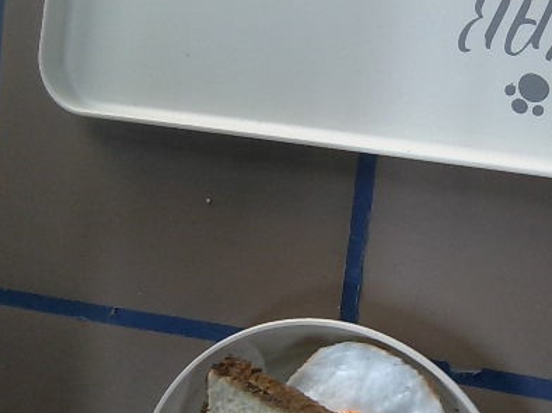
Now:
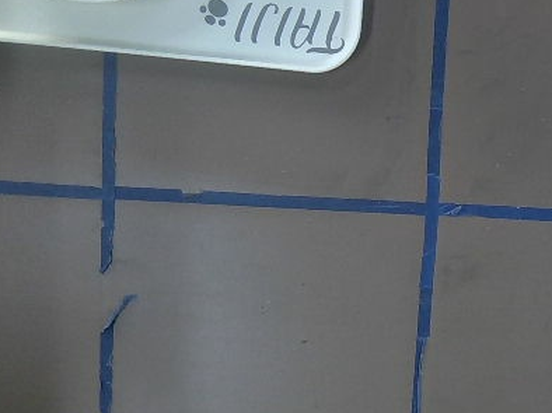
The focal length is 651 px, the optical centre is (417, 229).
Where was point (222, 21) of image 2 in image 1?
[538, 108]
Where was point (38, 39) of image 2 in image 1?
[275, 130]
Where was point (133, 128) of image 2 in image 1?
[390, 262]
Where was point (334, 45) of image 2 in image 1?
out of view
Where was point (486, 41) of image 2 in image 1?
out of view
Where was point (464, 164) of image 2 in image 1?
out of view
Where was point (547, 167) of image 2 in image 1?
out of view
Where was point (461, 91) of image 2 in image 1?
out of view
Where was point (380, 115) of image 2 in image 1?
out of view
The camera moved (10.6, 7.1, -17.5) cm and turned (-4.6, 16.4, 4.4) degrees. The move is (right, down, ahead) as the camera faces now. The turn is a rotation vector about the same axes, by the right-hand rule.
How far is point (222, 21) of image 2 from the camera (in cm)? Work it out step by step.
Match in image 1: (538, 108)
Lens distortion: small
Without the rotation = (538, 108) rotated by (4.6, -16.4, -4.4) degrees = (339, 52)
Parallax in x = 339 - 222 = 117 px
Pixels from centre = 339 - 417 = -78 px
Depth = (focal length · move right - pixels from centre · move ahead) / parallax = (651 · 10.6 - (-78) · (-17.5)) / 117 = (6900.6 - 1365) / 117 = 5535.6 / 117 = 47.3 cm
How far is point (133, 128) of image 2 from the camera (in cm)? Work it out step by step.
Match in image 1: (390, 262)
Lens distortion: small
Without the rotation = (390, 262) rotated by (4.6, -16.4, -4.4) degrees = (197, 219)
Parallax in y = 219 - 128 = 91 px
Pixels from centre = 219 - 229 = -10 px
Depth = (focal length · move down - pixels from centre · move ahead) / parallax = (651 · 7.1 - (-10) · (-17.5)) / 91 = (4622.1 - 175) / 91 = 4447.1 / 91 = 48.9 cm
